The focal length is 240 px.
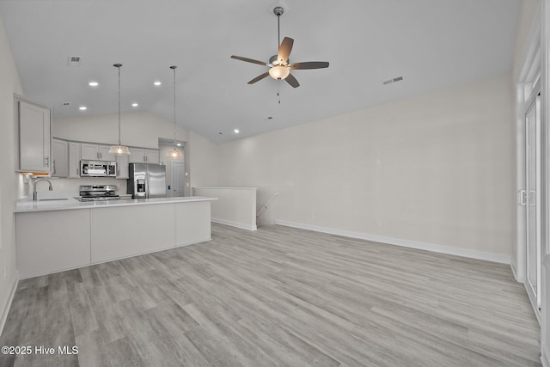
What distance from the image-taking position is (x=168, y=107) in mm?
7434

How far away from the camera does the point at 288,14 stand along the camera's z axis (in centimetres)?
334

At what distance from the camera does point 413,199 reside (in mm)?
4605

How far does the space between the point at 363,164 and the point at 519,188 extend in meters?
2.60

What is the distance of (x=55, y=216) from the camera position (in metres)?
3.30

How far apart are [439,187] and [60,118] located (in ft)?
29.6

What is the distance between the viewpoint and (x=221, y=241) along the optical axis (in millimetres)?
5090

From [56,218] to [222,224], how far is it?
14.0ft

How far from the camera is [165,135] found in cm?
840

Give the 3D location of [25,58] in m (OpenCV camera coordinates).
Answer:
(-3.18, -1.60, 3.09)

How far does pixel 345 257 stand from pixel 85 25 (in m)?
4.61

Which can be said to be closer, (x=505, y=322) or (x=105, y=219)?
(x=505, y=322)

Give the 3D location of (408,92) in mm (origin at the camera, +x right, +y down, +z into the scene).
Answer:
(2483, -1692, 4508)

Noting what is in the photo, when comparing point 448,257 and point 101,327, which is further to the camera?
point 448,257

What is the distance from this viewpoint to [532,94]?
244 centimetres

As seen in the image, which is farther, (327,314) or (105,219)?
(105,219)

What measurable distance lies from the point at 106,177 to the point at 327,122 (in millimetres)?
6543

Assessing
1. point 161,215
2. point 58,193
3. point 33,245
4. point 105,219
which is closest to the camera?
point 33,245

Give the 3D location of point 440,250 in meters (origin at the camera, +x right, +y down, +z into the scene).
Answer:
(2.92, 1.18, 4.29)

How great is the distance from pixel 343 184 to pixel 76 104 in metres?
6.38

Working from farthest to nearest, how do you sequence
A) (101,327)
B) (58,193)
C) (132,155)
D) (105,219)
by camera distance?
1. (132,155)
2. (58,193)
3. (105,219)
4. (101,327)

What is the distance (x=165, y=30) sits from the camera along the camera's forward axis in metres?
3.23

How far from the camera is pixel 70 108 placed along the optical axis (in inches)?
226
